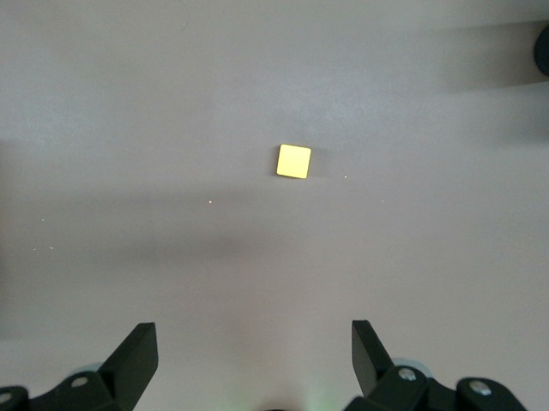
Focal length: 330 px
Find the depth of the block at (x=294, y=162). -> About 55.2 cm
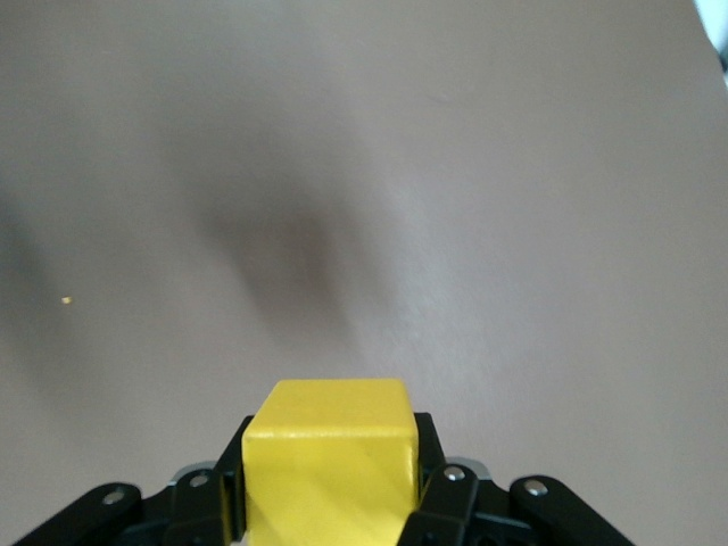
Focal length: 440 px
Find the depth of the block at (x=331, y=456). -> About 12.7 cm
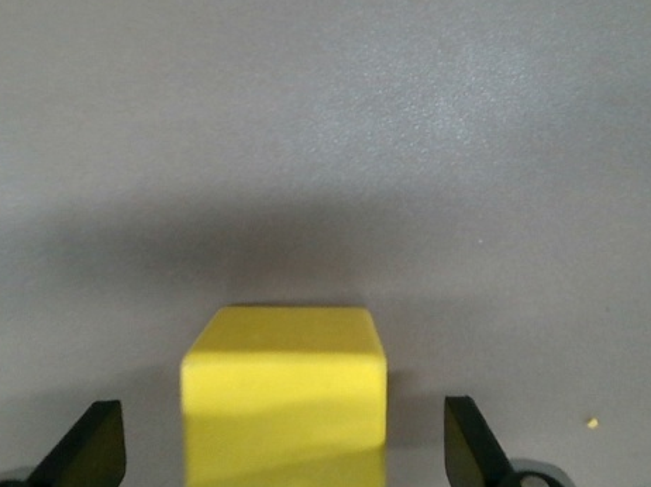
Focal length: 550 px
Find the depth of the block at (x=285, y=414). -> About 13.6 cm
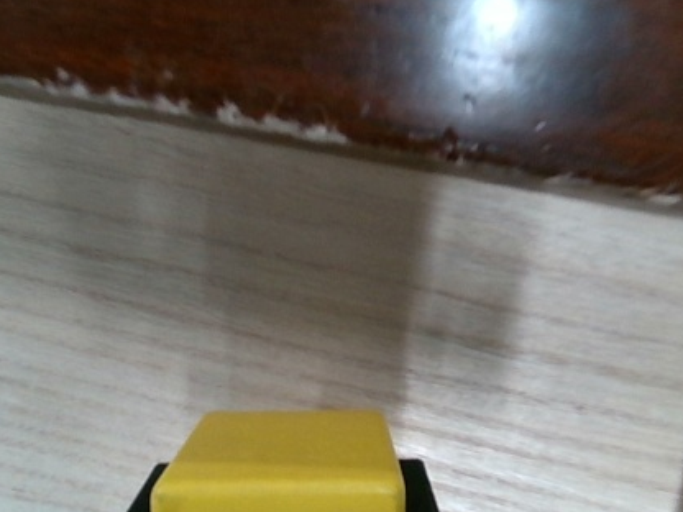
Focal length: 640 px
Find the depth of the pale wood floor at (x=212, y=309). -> About 18.7 cm
